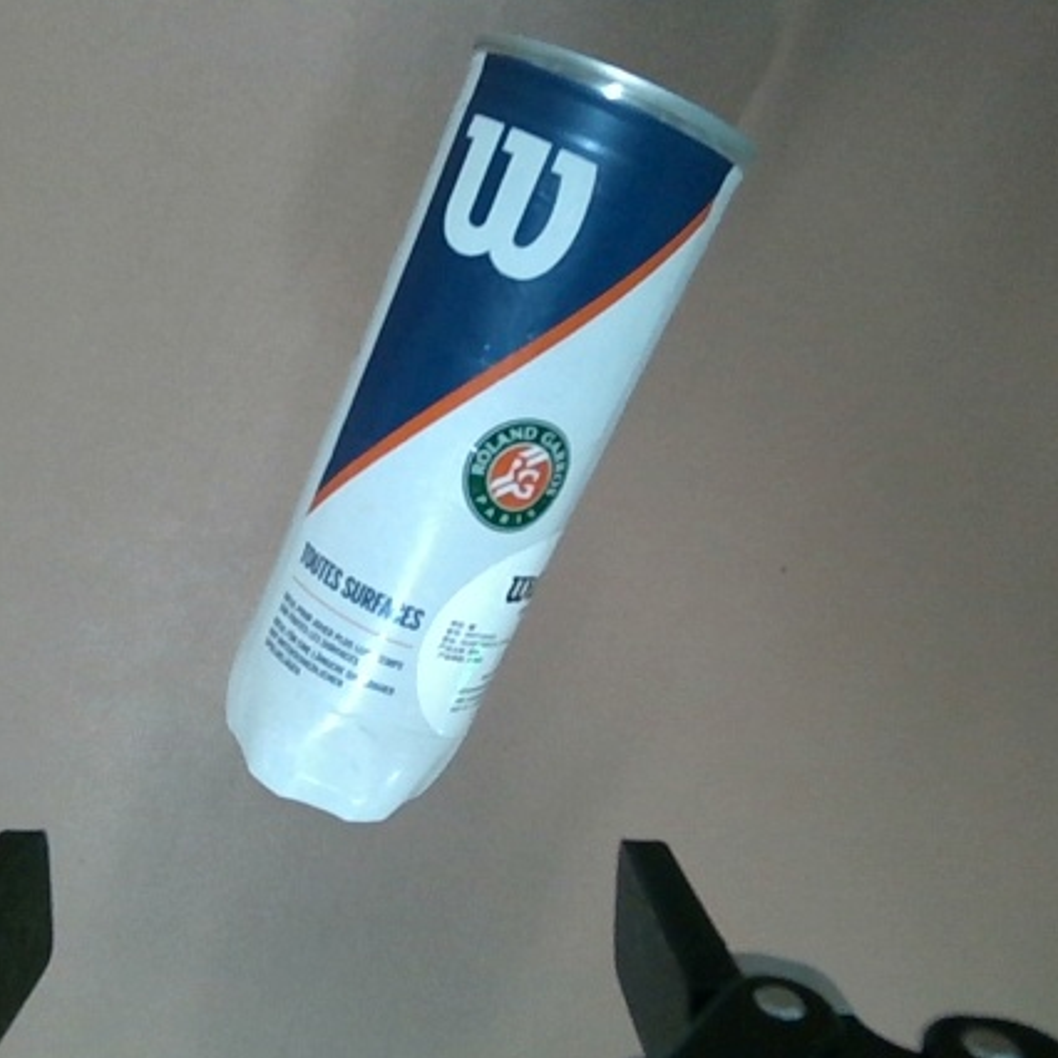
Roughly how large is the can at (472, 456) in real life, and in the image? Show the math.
Actual size ≈ 20.5 cm
Endpoints: (333, 812), (624, 73)
Size in pixels = √((624 - 333)² + (812 - 73)²) = 794 px
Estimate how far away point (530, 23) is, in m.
0.27
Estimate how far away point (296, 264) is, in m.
0.29
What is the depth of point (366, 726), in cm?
26.4
